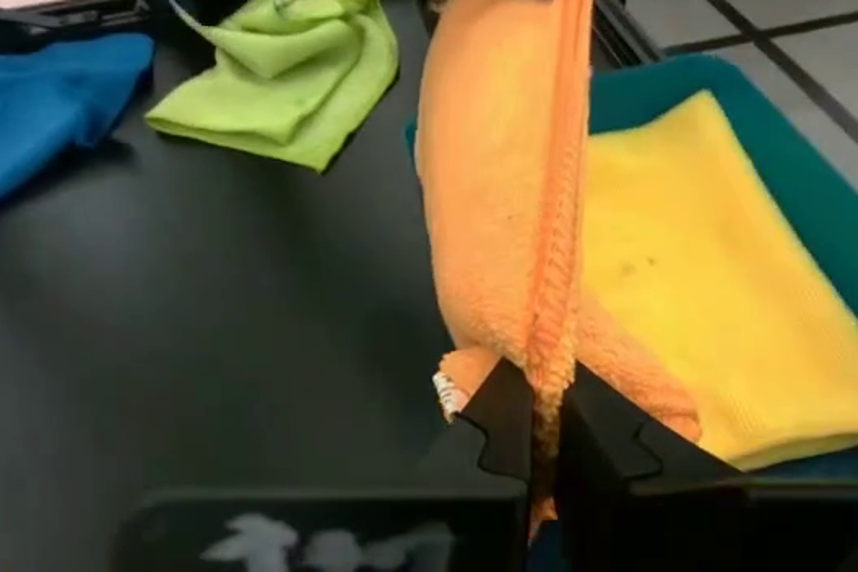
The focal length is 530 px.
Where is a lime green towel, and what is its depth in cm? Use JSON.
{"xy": [291, 90], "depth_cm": 40.2}
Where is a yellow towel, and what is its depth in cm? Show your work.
Pixel: (702, 273)
Edge pixels: (611, 133), (823, 453)
Span in pixels = √((823 − 611)² + (453 − 133)²) = 384 px
Actual span ≈ 20.0 cm
Distance = focal length × actual span ÷ span in pixels = 530 × 20.0 ÷ 384 = 27.6 cm
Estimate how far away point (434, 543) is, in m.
0.04
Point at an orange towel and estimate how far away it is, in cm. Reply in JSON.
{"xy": [498, 257], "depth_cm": 11.5}
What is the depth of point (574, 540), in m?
0.08
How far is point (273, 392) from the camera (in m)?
0.27
